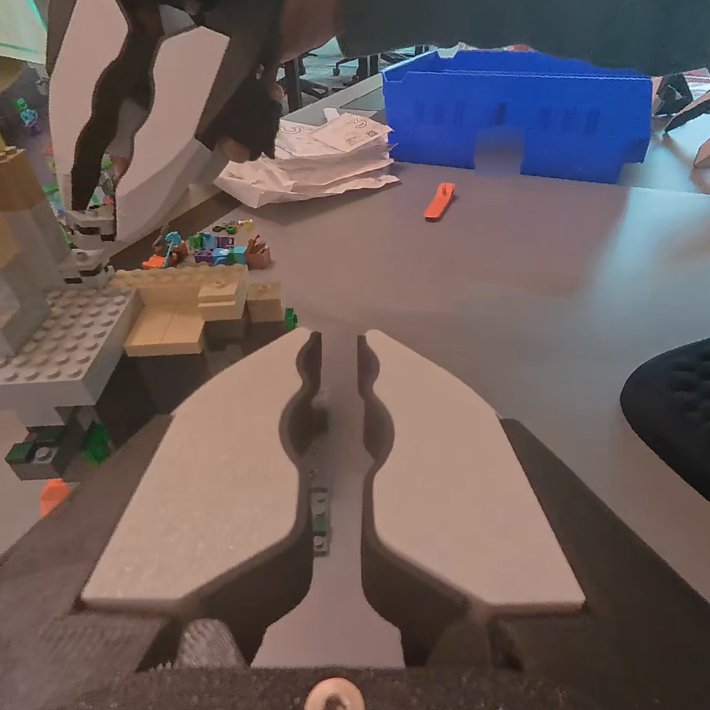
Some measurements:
- What distance separates point (213, 599) from the camera, in cm? Tell me briefly.
- Depth: 6.2 cm.
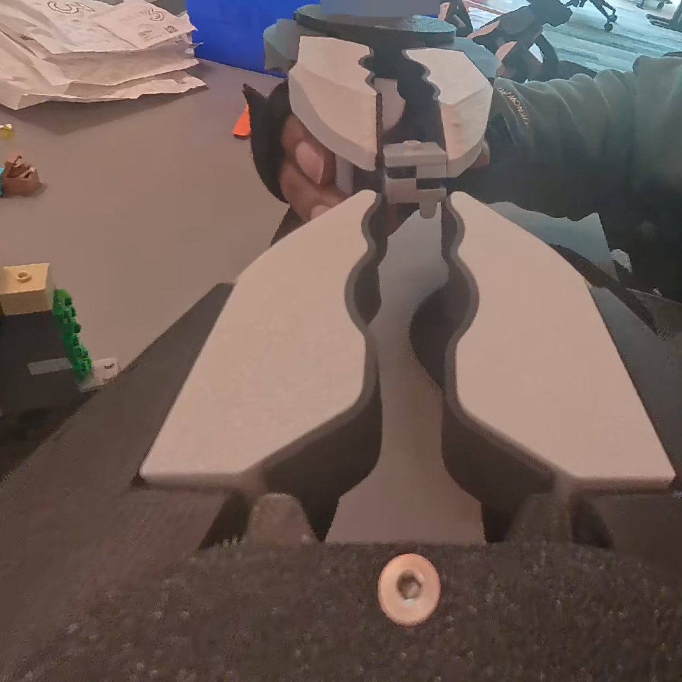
- What distance separates point (681, 34) from the camera, in cm? Tell me briefly.
- Depth: 346.5 cm.
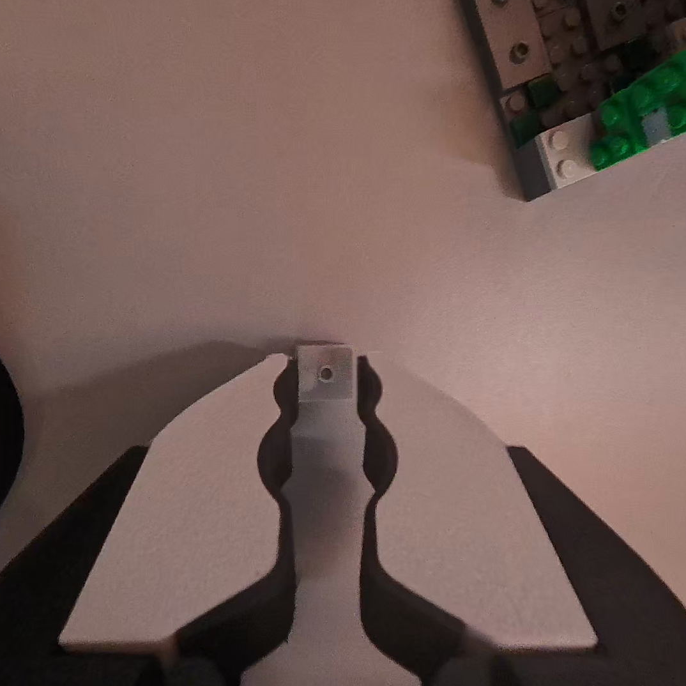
- What distance separates point (228, 446) from the camera, in cm? Tell me briefly.
- Depth: 9.3 cm.
